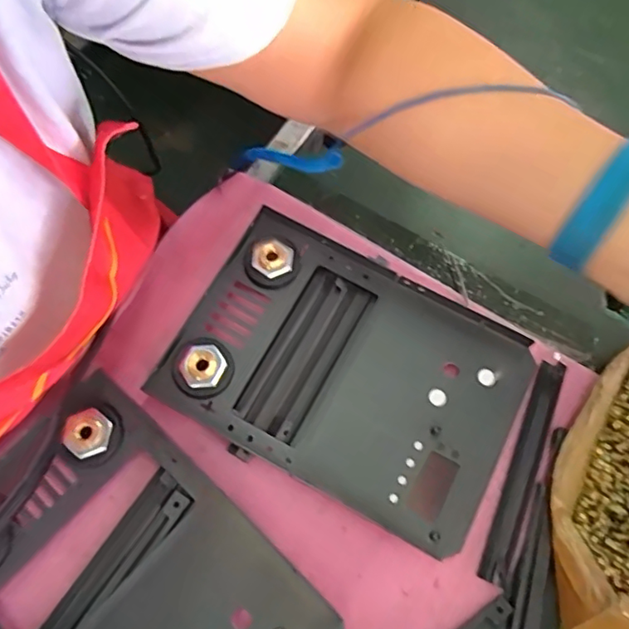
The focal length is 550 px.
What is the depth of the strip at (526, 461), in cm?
35.7
